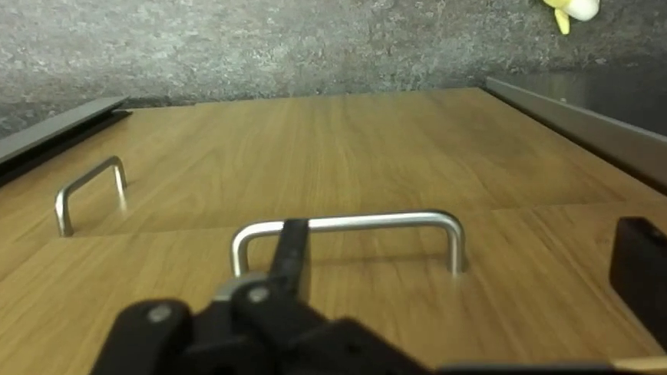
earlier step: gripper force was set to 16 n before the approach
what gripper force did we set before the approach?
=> it was set to 16 n.
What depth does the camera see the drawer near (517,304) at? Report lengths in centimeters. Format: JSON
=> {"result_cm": 23.4}
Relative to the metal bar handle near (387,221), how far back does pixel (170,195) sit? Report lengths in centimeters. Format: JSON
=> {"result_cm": 20.8}
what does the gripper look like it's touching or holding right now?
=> one of its dark fingers looks to be at or right by the nearer metal handle.
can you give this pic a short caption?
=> robot gripper reaching for a cabinet handle
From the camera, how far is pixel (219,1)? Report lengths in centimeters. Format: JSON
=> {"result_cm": 91.9}
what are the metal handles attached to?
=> they're attached to wooden panels.
